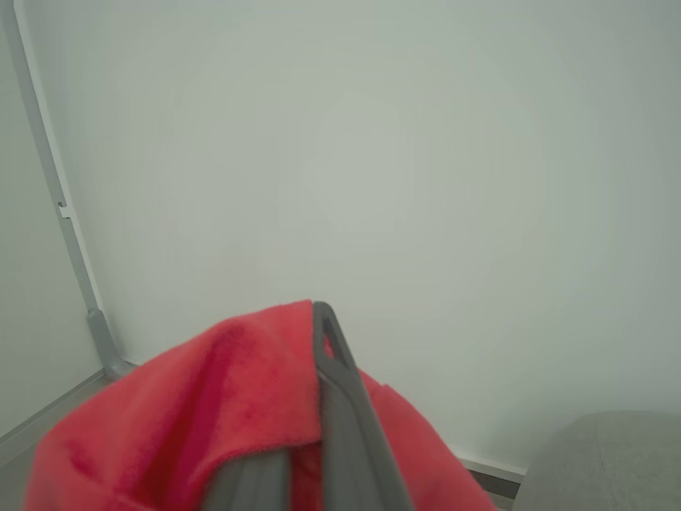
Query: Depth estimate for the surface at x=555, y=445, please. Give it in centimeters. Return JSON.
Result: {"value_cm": 43.1}
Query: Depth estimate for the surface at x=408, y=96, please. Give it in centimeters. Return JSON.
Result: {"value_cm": 49.1}
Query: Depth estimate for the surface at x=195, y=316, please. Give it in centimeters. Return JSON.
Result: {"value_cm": 76.7}
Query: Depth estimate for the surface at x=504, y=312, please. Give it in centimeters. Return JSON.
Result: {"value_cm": 55.1}
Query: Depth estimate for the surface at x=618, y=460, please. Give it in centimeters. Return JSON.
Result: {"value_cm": 34.2}
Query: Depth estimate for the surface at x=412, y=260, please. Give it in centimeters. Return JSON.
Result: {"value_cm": 56.6}
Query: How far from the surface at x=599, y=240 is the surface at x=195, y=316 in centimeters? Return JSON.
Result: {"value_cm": 74.5}
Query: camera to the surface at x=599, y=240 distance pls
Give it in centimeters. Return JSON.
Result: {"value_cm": 48.2}
